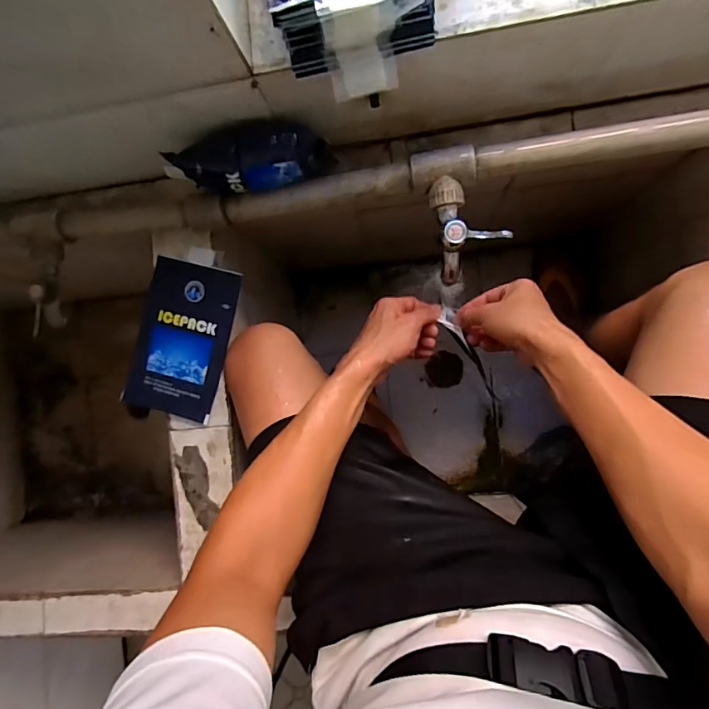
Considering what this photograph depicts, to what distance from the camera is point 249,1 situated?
0.421 meters

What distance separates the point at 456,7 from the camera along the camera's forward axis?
1.290ft

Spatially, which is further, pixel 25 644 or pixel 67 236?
pixel 25 644

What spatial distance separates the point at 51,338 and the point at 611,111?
43.48 inches

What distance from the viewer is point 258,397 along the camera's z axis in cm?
52.8

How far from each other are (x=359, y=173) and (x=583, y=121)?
252mm

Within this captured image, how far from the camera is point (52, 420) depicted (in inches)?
40.38

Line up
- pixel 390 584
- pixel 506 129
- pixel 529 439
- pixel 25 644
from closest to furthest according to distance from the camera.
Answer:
pixel 390 584
pixel 506 129
pixel 529 439
pixel 25 644

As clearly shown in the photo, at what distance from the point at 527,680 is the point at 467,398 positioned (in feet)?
2.074

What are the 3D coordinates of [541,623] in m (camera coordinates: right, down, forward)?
(0.139, 0.200, 0.348)

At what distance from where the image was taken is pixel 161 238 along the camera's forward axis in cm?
58.2

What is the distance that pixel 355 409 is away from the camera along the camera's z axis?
1.500ft

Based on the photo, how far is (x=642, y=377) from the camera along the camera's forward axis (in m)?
0.460

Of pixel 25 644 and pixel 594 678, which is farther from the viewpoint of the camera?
pixel 25 644

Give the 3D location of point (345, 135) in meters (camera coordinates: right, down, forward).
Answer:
(-0.010, -0.235, 0.510)

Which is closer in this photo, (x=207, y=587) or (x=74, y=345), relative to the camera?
(x=207, y=587)

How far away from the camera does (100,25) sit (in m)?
0.574

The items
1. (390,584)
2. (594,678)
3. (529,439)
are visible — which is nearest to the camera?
(594,678)

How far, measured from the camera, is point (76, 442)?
1.019 meters

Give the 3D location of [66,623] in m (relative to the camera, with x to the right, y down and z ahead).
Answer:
(-0.373, 0.350, 0.594)

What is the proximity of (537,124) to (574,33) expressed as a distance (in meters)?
0.116

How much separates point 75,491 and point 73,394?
0.218 metres

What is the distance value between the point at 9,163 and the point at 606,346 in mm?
735
